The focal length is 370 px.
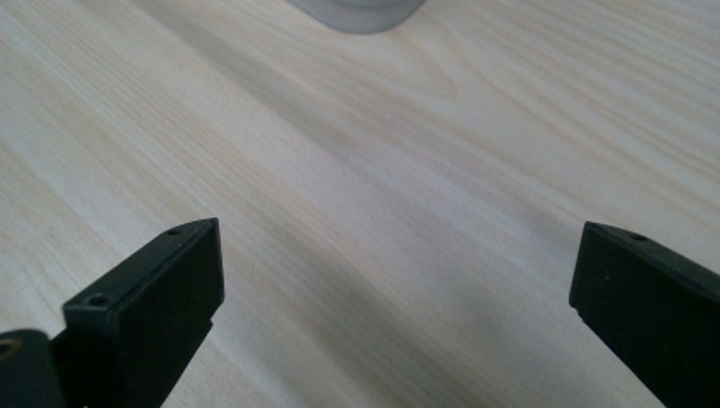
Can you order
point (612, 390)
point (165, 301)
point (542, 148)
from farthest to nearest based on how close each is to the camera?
point (542, 148) → point (612, 390) → point (165, 301)

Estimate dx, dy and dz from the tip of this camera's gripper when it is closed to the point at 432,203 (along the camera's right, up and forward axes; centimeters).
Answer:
(1.8, 0.7, 2.6)

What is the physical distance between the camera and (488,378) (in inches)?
4.68

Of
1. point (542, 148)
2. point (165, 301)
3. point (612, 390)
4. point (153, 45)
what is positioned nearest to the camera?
point (165, 301)

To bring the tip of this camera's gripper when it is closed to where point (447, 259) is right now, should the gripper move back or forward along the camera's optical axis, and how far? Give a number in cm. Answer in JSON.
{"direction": "forward", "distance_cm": 1.9}

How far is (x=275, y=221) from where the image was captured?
137mm

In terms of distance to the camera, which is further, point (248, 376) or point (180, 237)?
point (248, 376)

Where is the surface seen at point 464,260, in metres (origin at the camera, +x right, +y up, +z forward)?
(0.037, -0.020, 0.131)

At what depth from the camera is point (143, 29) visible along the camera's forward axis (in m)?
0.168

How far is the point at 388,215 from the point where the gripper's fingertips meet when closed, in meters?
0.025

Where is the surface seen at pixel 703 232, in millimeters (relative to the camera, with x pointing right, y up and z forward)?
(125, -10, 133)

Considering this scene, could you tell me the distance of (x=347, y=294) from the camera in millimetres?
128

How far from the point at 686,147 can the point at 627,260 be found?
0.108m

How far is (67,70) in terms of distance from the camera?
16.2 centimetres

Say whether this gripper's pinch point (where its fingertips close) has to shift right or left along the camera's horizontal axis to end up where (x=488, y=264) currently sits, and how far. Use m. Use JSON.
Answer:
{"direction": "right", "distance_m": 0.037}

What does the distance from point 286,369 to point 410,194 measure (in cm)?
7.5

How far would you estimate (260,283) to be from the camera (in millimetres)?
130

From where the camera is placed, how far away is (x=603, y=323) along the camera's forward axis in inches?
3.17

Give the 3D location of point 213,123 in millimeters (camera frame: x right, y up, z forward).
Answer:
(-60, 33, 151)

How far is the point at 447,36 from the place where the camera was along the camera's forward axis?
164mm

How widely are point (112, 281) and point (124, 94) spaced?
12.7cm

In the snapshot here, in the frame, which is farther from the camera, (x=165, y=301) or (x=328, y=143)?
(x=328, y=143)

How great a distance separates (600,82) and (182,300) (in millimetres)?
175

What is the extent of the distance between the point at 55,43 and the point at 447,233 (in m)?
0.192

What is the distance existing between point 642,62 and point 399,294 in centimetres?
14.6

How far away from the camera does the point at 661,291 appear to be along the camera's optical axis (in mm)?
67
